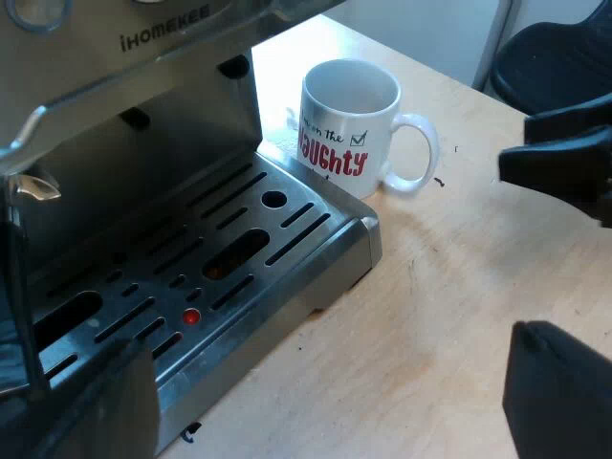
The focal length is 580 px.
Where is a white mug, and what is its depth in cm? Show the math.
Pixel: (346, 124)
Edge pixels: (298, 124), (435, 133)
Apparent size = sqrt((435 - 298)**2 + (133 - 124)**2) = 137 px
Real size ~ 11.0 cm
Depth = focal length * real size / apparent size = 580 * 11.0 / 137 = 46.6 cm
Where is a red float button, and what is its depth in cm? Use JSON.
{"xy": [191, 316], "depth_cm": 35.1}
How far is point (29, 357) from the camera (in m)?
0.172
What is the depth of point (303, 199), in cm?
42.4
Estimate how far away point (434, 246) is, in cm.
48.6
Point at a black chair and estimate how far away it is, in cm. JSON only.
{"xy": [555, 57], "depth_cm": 104.4}
